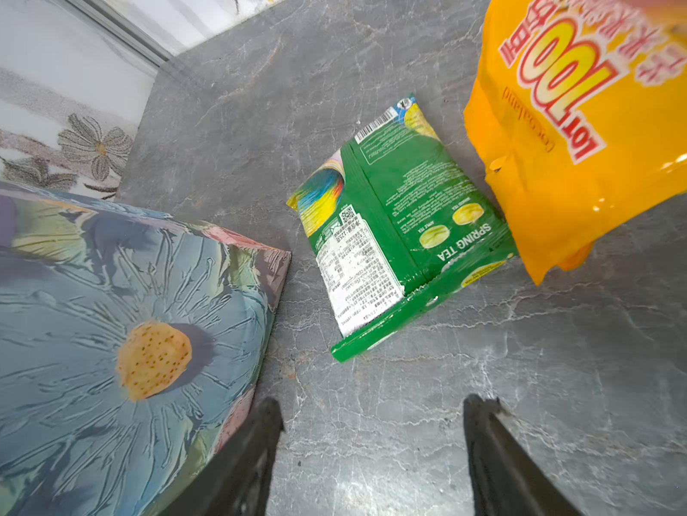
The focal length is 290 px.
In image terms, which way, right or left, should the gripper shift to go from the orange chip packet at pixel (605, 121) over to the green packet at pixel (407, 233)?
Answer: left
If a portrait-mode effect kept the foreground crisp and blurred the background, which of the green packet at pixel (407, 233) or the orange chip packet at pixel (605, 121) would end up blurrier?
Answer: the green packet
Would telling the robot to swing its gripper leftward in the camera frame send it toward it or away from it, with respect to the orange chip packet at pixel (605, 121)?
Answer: away from it
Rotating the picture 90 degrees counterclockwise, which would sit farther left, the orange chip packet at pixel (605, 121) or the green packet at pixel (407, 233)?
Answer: the orange chip packet
